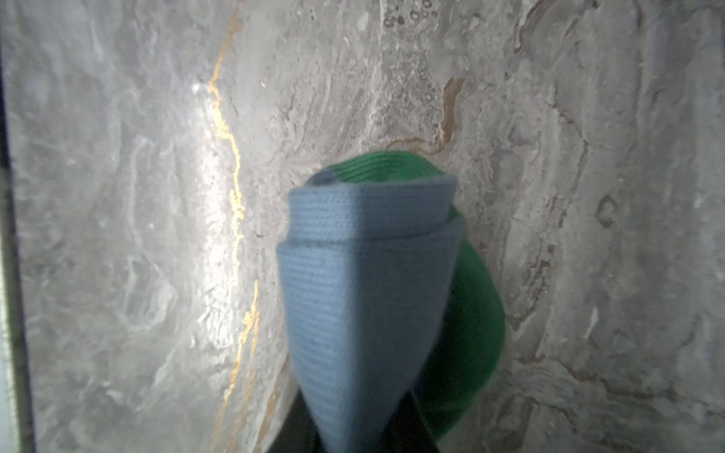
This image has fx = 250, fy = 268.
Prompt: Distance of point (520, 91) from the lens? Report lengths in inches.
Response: Maybe 4.5 in.

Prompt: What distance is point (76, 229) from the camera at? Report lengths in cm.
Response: It's 9.4 cm away.

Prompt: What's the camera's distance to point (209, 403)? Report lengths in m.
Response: Around 0.103 m.

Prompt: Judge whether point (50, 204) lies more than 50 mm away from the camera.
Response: Yes

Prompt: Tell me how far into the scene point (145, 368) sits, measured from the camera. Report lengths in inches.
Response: It's roughly 3.9 in from the lens.

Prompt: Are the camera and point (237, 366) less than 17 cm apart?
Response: Yes

